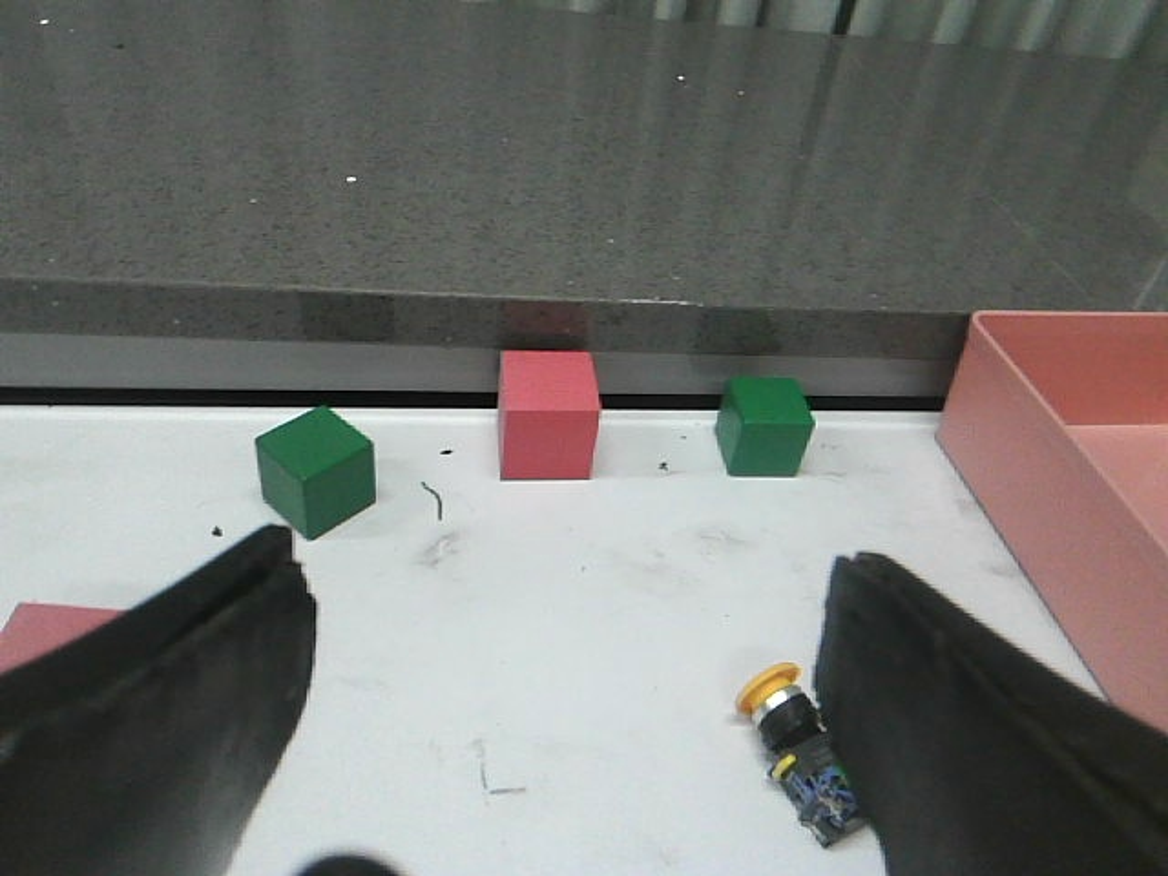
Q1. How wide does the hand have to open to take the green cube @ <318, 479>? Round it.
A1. 7cm

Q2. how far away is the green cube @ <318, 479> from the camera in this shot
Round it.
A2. 50cm

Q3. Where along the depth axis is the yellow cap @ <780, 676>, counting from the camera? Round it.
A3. 45cm

